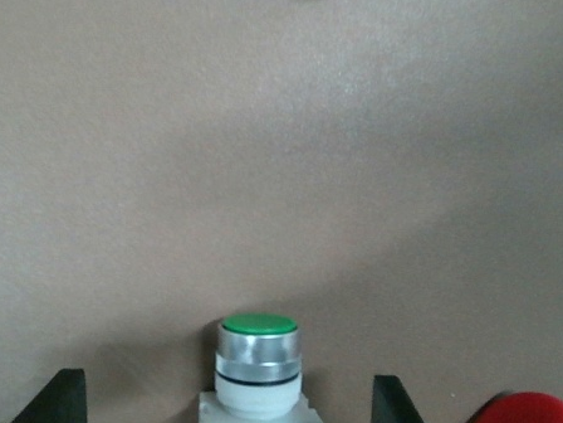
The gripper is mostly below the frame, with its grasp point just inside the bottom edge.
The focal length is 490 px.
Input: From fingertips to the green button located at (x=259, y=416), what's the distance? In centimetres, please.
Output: about 2.0cm
